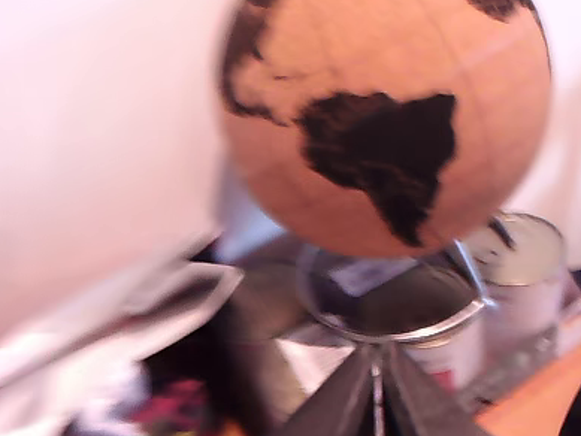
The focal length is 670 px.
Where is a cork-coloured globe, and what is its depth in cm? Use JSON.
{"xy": [386, 84], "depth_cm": 36.0}
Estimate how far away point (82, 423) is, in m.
0.420
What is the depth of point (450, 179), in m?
0.385
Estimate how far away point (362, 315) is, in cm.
54.5
